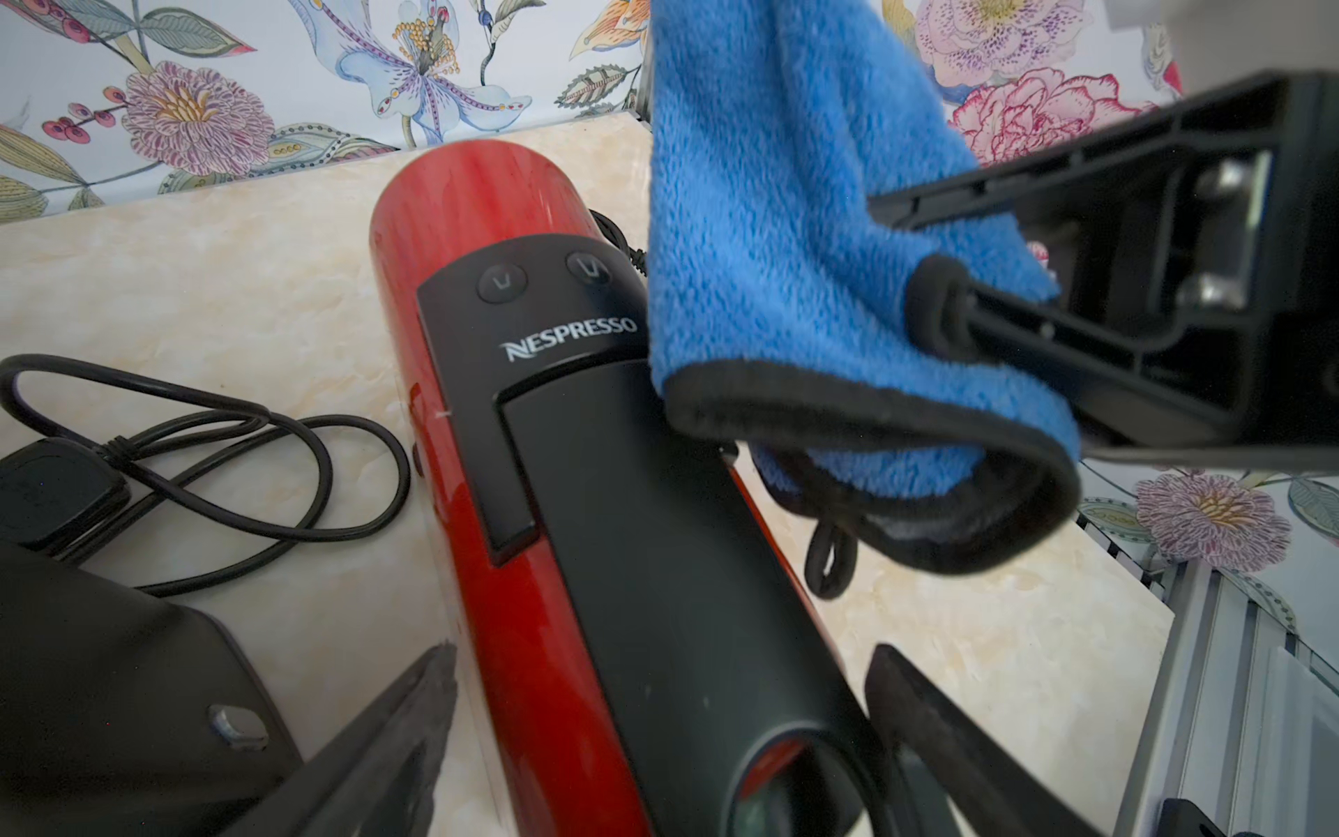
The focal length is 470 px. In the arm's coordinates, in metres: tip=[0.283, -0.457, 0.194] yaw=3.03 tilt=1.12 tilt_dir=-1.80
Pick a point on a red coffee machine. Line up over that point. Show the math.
Red coffee machine: at (676, 710)
Going straight down, the gripper lands at: (663, 673)
Gap right in the picture ≈ -0.002 m
Gap up in the picture ≈ -0.007 m
Picture right, in the arm's axes = (cos(yaw), sin(yaw)) = (cos(3.03), sin(3.03)) = (-0.994, 0.111)
Picture up, in the arm's axes = (-sin(yaw), cos(yaw)) = (-0.111, -0.994)
Move = gap right * picture right + gap up * picture up = -0.002 * (-0.994, 0.111) + (-0.007) * (-0.111, -0.994) = (0.003, 0.007) m
Target = tip + move = (0.283, -0.457) + (0.003, 0.007) = (0.286, -0.450) m
Length of the move = sqrt(0.003^2 + 0.007^2) = 0.008 m
Lined up already (within 0.02 m)? 0.008 < 0.02, so yes
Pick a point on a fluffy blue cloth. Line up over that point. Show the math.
Fluffy blue cloth: at (797, 120)
Going straight down, the gripper lands at: (663, 673)
Gap right in the picture ≈ 0.016 m
Gap up in the picture ≈ 0.097 m
Picture right, in the arm's axes = (cos(yaw), sin(yaw)) = (cos(3.03), sin(3.03)) = (-0.994, 0.111)
Picture up, in the arm's axes = (-sin(yaw), cos(yaw)) = (-0.111, -0.994)
Move = gap right * picture right + gap up * picture up = 0.016 * (-0.994, 0.111) + 0.097 * (-0.111, -0.994) = (-0.027, -0.095) m
Target = tip + move = (0.283, -0.457) + (-0.027, -0.095) = (0.256, -0.552) m
Length of the move = sqrt((-0.027)^2 + (-0.095)^2) = 0.099 m
Lined up already (within 0.02 m)? 0.099 >= 0.02, so no
